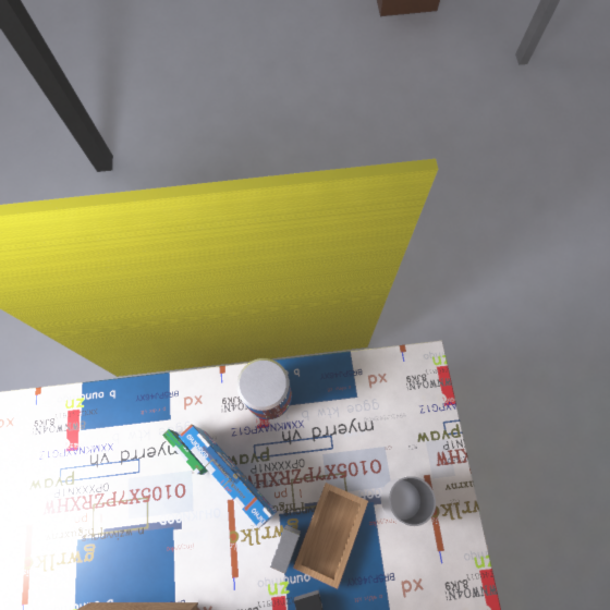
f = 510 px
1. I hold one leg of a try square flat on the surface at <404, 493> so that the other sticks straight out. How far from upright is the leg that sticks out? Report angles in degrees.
around 0°
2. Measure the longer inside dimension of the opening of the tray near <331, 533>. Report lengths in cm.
around 11 cm
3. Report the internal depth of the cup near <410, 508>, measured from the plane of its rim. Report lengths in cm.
around 8 cm
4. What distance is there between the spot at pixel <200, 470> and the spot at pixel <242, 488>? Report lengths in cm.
around 9 cm
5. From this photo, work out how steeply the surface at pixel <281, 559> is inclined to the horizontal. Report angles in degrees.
around 0°
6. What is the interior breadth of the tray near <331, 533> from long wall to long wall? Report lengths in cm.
around 5 cm
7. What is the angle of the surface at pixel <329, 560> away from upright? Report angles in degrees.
around 90°
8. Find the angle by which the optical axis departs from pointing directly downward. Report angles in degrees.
around 20°
